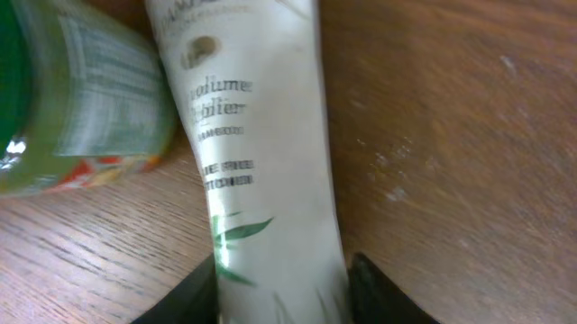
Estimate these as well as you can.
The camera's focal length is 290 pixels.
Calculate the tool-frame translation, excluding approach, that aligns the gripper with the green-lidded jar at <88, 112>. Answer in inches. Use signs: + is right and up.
(-2.1, 2.0)

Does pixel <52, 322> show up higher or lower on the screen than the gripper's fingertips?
lower

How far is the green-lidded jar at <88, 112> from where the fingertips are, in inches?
2.9

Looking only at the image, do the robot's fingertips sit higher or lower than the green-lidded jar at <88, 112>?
lower

